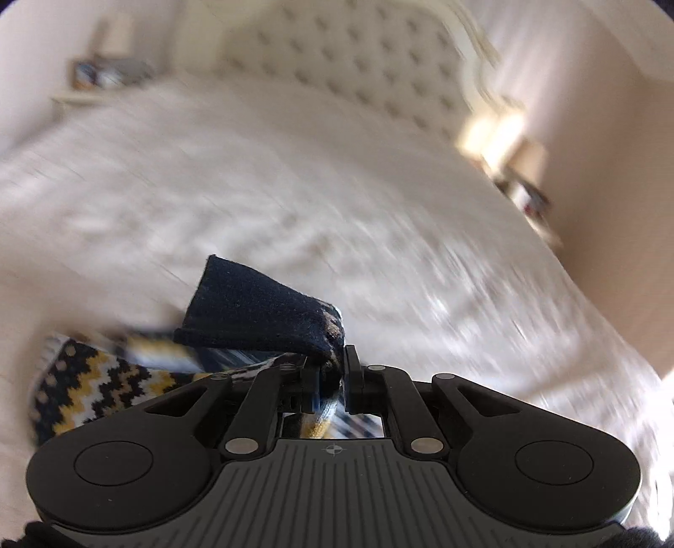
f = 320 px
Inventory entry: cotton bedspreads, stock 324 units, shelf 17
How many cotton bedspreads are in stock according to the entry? The entry lists 324 units of cotton bedspreads in stock.
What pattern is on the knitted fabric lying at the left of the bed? Zigzags and dots
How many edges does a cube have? A cube has 12 edges.
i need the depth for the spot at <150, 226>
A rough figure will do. The range from the camera to the spot at <150, 226> is 0.4 m.
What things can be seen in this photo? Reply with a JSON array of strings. ["bed", "headboard", "bedspread", "patterned knitted fabric", "bedside tables", "lamps", "black gripper"]
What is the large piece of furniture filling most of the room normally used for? It is normally used for sleeping on.
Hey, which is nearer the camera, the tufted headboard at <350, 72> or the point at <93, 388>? Comparing how far the tufted headboard at <350, 72> and the point at <93, 388> are from the camera, the nearer is the point at <93, 388>.
